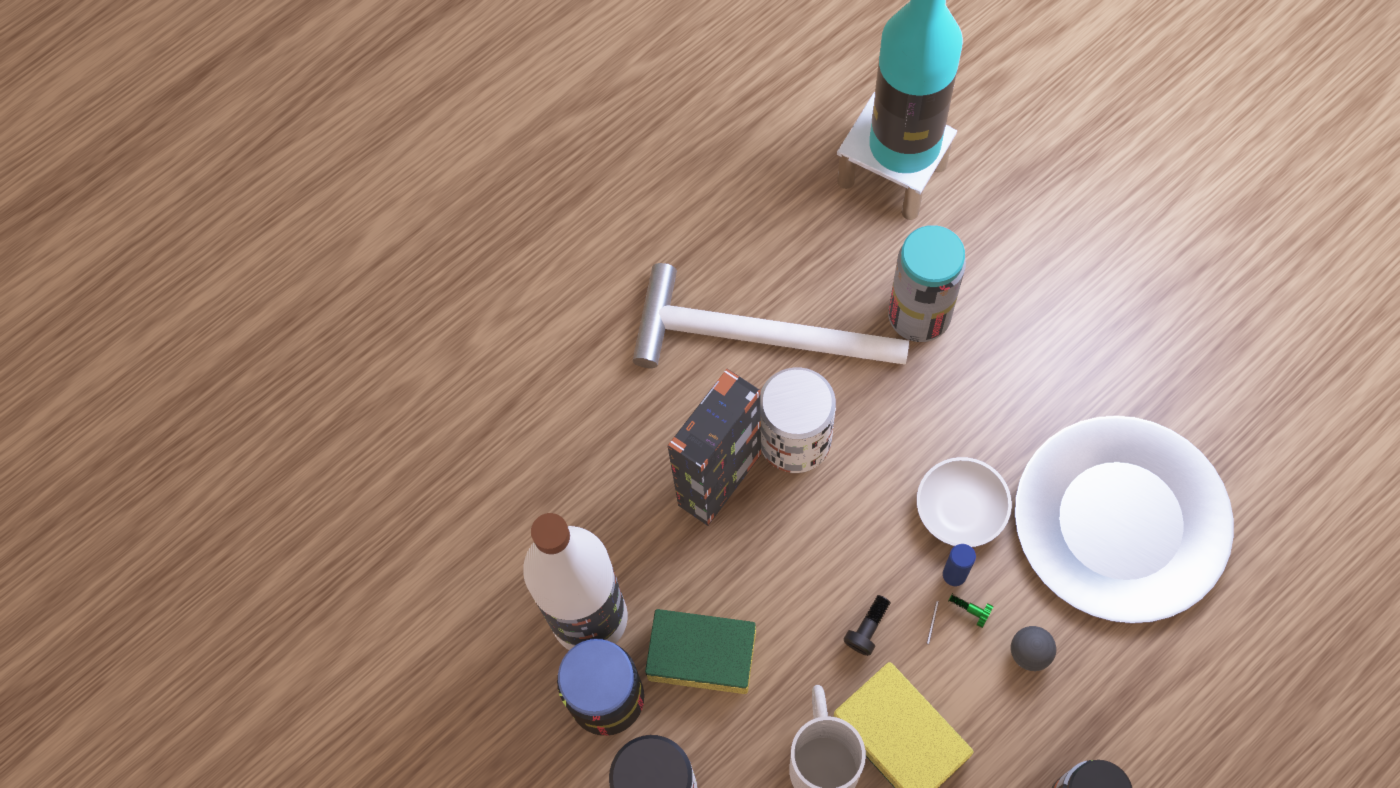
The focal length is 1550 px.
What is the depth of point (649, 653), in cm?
147.6
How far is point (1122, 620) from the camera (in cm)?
148.9
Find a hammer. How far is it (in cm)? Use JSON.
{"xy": [746, 329], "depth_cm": 160.7}
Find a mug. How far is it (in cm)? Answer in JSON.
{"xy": [826, 750], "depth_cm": 146.7}
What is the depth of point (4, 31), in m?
1.810
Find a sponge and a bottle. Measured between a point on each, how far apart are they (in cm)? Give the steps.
Sponge: at (701, 651), depth ≈ 147.4 cm
Bottle: at (573, 583), depth ≈ 131.7 cm
Gap across the image ≈ 13.8 cm
Depth gap = 147.4 − 131.7 = 15.7 cm
Distance = √(gap across the image² + depth gap²) = √(13.8² + 15.7²) = 20.9 cm
